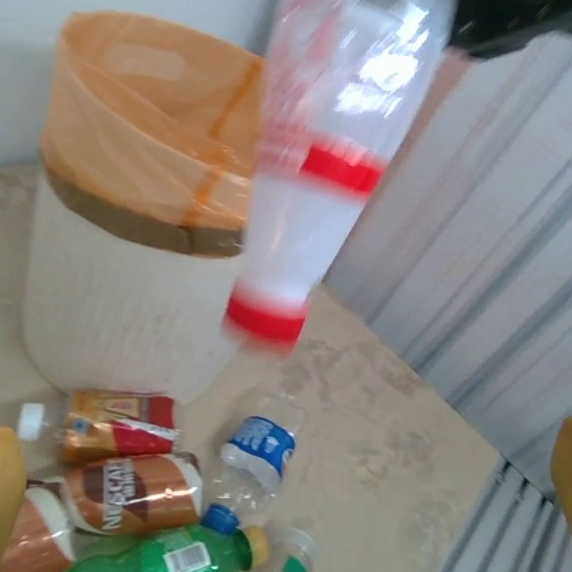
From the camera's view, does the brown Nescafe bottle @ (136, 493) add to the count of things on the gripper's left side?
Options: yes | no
yes
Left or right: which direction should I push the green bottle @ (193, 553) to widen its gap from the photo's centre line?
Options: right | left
left
